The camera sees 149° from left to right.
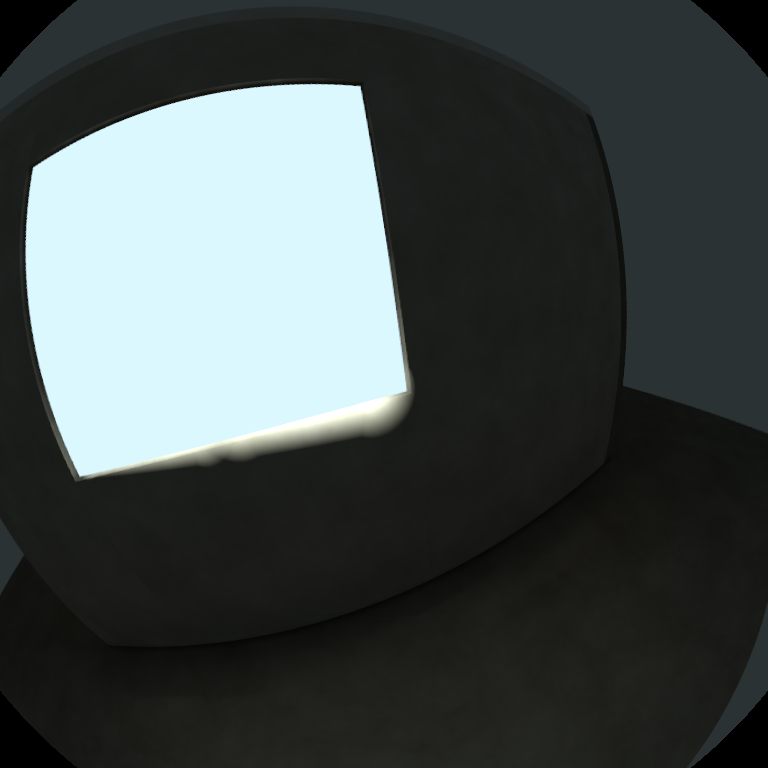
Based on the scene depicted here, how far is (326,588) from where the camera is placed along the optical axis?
1010mm

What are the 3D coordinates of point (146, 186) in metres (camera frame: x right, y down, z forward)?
(-0.671, -0.558, 0.509)

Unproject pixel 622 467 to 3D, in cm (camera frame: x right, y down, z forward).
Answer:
(176.7, 61.9, 163.6)

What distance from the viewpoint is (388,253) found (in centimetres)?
83.6

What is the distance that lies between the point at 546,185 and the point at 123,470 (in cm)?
194.1

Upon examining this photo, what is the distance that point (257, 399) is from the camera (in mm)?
793

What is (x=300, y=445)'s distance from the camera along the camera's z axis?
838 millimetres

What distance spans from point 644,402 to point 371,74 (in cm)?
367.0

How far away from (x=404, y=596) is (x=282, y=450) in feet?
3.203

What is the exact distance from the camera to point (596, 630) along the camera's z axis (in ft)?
2.310

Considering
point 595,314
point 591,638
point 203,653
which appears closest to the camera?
point 591,638

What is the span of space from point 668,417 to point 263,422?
3444mm

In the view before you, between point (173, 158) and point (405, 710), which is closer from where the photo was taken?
point (173, 158)

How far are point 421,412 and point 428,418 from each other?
0.126ft

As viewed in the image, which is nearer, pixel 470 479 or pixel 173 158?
pixel 173 158

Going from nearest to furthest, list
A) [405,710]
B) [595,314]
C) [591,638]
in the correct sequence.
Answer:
[405,710], [591,638], [595,314]

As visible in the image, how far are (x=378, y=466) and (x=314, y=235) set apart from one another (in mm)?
744

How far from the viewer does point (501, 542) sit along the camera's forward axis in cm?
137.7

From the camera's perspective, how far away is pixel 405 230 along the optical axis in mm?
807

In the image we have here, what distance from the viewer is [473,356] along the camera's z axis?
100.4 centimetres

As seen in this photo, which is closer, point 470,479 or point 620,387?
point 470,479

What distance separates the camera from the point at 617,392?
1584 mm

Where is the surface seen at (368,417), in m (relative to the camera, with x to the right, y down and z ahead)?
(-0.047, 0.103, 0.902)
